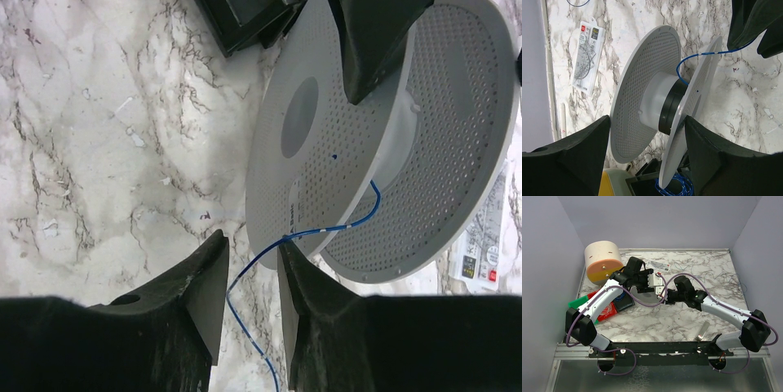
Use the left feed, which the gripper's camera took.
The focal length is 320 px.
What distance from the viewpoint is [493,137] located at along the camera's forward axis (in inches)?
5.55

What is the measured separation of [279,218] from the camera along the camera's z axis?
197 mm

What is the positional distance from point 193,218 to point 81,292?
0.345ft

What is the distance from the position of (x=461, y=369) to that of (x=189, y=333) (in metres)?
0.061

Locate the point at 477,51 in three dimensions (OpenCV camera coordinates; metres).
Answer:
(0.106, -0.072, 0.156)

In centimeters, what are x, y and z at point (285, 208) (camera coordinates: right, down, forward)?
(1.3, 0.6, 19.2)

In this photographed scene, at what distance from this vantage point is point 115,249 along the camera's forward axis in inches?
10.26

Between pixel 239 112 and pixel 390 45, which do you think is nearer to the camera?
pixel 390 45

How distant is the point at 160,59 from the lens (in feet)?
0.935

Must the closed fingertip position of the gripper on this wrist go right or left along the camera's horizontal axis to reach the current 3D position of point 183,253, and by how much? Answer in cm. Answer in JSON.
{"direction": "left", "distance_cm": 6.4}

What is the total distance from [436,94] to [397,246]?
0.086 m

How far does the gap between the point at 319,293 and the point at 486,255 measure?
41.8 centimetres

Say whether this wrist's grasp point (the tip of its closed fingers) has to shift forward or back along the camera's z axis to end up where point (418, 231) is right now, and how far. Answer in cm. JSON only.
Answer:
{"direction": "forward", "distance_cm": 2.0}

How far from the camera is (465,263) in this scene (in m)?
0.386

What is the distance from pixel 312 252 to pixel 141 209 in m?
0.175

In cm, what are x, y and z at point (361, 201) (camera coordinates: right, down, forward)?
(6.5, 0.2, 21.3)

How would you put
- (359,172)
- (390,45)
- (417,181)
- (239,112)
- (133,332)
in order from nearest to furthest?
1. (133,332)
2. (390,45)
3. (359,172)
4. (417,181)
5. (239,112)

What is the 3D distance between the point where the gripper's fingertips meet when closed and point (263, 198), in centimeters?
9.0

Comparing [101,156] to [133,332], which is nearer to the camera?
[133,332]

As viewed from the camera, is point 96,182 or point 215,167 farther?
point 215,167

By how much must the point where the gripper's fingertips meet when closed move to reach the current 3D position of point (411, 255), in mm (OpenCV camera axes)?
(86, 11, 22)

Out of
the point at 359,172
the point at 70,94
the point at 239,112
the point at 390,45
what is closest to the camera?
the point at 390,45

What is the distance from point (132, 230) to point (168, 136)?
3.40 inches

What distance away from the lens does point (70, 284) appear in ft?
0.813

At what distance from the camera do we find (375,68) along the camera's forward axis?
116mm

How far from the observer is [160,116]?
0.924 ft

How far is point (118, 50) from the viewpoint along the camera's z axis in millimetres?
274
